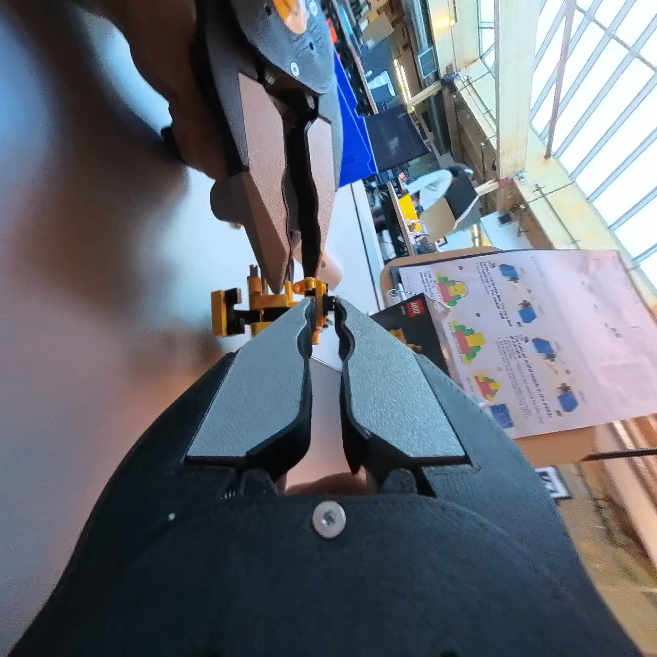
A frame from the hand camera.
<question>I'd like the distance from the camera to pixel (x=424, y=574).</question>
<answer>Its depth is about 44 mm.</answer>
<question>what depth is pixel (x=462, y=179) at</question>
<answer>The depth is 2008 mm.</answer>
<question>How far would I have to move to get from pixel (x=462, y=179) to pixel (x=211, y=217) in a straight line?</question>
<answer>Approximately 2292 mm.</answer>
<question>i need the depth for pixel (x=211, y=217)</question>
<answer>That's 229 mm.</answer>
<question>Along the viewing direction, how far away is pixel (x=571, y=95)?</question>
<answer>It's roughly 4982 mm from the lens.</answer>
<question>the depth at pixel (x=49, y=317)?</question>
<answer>117 mm or so.</answer>
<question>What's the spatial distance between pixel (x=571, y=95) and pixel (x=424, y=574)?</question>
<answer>I get 7776 mm.</answer>
